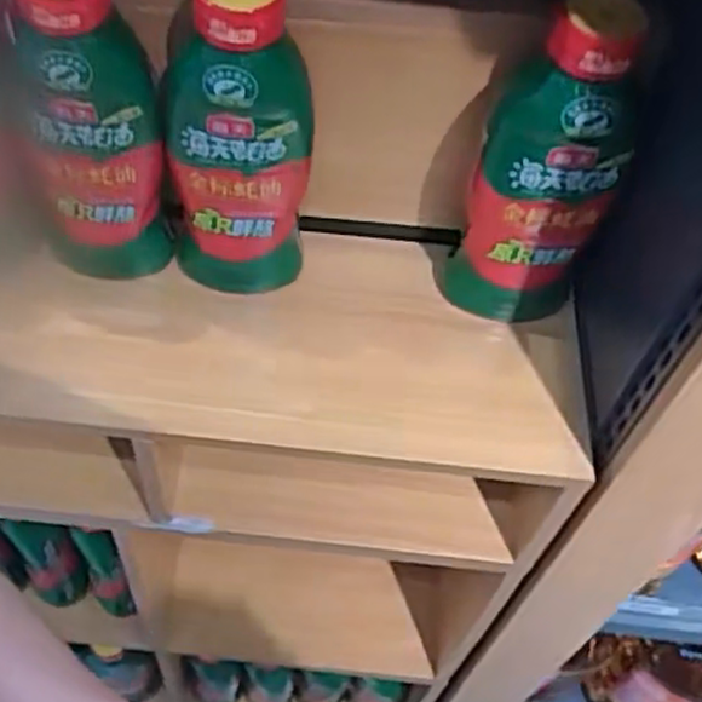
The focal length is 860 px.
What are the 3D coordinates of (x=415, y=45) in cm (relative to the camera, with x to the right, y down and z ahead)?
(4.0, -19.5, 55.3)

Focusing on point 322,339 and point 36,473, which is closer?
point 322,339

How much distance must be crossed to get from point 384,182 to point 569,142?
6.67 inches

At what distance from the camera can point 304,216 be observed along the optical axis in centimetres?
68.8

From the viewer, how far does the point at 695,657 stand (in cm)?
115.8

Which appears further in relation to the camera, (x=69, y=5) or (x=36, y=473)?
(x=36, y=473)

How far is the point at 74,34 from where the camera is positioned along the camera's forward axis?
0.49 m

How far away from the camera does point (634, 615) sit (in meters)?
1.01

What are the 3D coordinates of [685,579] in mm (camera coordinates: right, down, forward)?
(386, 265, 1043)

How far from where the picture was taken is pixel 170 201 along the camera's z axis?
26.47 inches

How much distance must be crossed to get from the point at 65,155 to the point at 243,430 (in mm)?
219

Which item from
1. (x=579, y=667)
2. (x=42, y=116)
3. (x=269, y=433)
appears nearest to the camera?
(x=42, y=116)

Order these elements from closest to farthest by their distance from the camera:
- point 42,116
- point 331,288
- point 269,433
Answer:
point 42,116 → point 269,433 → point 331,288

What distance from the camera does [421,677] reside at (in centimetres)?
103.0

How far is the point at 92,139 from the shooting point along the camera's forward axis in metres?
0.54

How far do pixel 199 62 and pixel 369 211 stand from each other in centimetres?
22.1

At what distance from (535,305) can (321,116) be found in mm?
213

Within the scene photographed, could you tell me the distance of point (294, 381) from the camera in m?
0.60

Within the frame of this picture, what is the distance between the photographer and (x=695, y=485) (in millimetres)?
590

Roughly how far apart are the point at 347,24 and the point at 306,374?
0.768 feet

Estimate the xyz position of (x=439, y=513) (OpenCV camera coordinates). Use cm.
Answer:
(7.3, 13.7, 73.5)

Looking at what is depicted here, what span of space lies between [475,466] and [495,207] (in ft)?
0.57

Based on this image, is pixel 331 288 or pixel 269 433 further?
pixel 331 288
